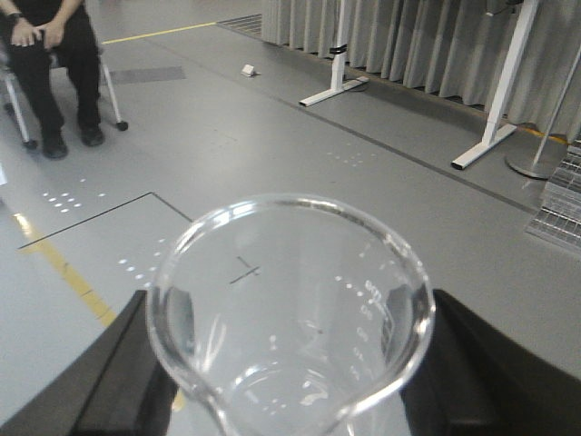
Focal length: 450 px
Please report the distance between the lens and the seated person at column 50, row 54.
204 cm

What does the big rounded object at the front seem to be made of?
Clear plastic or glass

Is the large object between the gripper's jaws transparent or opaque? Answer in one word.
Transparent

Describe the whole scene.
A large, clear rounded object fills the lower middle of the view, with dark gripper parts on both sides of it. Beyond it is a smooth grey floor with yellow and dark lines, and someone dressed in dark clothes is at the top left. White stands and a pleated grey curtain or partition are in the background at the top right.

